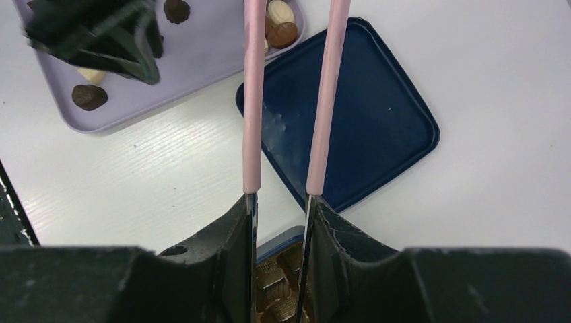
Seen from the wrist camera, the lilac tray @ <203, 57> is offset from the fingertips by 10 cm to the left.
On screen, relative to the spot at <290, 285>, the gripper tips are higher.
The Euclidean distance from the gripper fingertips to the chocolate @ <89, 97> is 30 cm.
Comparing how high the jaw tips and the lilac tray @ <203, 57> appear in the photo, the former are lower.
